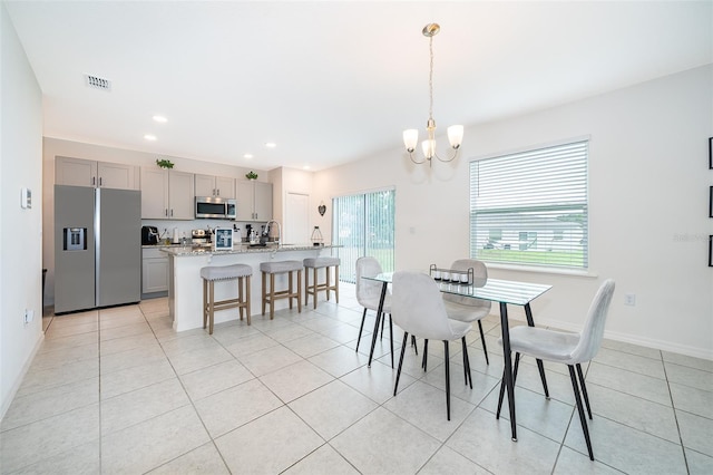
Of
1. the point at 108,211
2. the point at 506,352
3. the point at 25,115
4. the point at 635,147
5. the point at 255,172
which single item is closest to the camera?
the point at 506,352

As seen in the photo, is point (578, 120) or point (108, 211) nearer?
point (578, 120)

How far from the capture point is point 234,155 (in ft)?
18.5

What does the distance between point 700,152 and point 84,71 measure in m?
5.82

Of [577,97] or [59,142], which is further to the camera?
[59,142]

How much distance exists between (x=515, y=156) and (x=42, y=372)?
17.6ft

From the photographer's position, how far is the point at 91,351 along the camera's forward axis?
2764mm

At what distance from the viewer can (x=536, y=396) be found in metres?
2.03

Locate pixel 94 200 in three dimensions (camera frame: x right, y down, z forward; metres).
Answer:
(-3.82, -0.54, 4.09)

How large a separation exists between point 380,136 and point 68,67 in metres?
3.60

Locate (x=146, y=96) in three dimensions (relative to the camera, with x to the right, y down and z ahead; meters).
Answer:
(-2.37, -1.59, 3.17)

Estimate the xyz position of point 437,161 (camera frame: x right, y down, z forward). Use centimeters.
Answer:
(127, -120, 443)

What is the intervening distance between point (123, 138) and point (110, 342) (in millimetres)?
3328

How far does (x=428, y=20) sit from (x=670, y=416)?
3.11 metres

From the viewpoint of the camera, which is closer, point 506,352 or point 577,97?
point 506,352

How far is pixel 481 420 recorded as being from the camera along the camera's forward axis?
1778 mm

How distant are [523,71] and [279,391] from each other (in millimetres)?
3519

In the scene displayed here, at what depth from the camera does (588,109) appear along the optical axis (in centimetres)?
315

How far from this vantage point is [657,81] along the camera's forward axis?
2785 mm

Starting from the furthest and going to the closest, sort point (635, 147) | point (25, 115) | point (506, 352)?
point (635, 147)
point (25, 115)
point (506, 352)

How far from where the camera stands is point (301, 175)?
22.5 feet

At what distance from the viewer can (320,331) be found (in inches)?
130

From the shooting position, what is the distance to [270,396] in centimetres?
203
